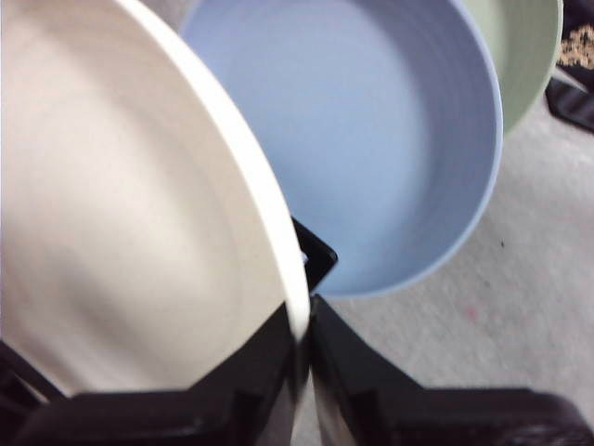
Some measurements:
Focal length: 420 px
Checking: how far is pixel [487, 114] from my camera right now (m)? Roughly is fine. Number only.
0.21
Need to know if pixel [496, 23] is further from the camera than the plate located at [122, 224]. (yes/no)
Yes.
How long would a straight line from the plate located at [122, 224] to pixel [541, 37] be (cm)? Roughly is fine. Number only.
29
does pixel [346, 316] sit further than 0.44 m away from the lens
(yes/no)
No.
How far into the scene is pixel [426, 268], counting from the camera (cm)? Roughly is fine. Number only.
23
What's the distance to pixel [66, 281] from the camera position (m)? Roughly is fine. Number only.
0.19
